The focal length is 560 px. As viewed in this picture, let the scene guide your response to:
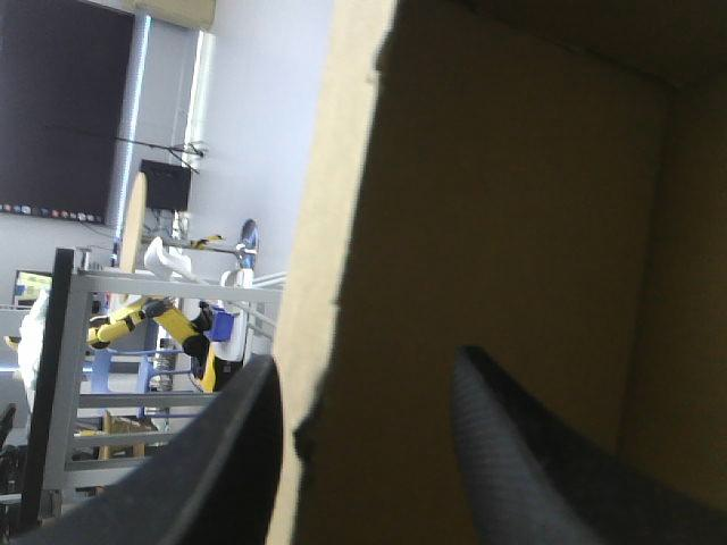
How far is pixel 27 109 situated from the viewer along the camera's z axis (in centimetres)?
513.9

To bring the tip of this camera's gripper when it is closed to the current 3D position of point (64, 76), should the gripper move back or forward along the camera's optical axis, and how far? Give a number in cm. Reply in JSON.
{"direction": "forward", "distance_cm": 513.3}

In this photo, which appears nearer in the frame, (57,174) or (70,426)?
(70,426)

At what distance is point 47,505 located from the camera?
188.0cm

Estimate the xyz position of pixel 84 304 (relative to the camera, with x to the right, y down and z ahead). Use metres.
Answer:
(-0.921, 0.203, 1.904)

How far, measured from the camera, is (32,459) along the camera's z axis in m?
1.763

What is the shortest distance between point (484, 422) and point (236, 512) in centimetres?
4.1

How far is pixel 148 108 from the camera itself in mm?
5681

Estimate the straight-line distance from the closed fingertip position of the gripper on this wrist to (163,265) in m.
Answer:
3.310

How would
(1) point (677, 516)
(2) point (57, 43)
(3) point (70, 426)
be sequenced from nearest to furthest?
1. (1) point (677, 516)
2. (3) point (70, 426)
3. (2) point (57, 43)

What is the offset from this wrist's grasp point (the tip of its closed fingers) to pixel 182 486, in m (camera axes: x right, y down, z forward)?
(-0.024, -0.001, -0.049)

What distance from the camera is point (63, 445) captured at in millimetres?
1839

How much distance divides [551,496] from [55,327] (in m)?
2.013

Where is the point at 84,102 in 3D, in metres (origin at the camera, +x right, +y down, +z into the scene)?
(-2.584, -1.342, 5.349)

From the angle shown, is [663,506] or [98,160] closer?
[663,506]

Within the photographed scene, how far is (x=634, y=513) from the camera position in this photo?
0.203 feet

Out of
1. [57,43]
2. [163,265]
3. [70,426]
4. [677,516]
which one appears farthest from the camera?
[57,43]

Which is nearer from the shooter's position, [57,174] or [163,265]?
[163,265]

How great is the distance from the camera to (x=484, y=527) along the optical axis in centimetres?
9.7

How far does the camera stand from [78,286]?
6.002ft

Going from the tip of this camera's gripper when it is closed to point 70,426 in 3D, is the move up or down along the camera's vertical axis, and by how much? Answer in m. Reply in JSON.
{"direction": "down", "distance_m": 0.566}

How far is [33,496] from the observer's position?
1.773m

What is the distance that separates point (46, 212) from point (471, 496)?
19.586 ft

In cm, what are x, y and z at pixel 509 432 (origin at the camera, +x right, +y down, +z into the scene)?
(2.2, 2.8, 8.3)

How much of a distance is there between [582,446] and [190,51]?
634.2 centimetres

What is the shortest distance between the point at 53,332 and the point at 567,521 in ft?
6.616

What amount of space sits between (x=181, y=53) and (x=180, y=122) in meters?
0.687
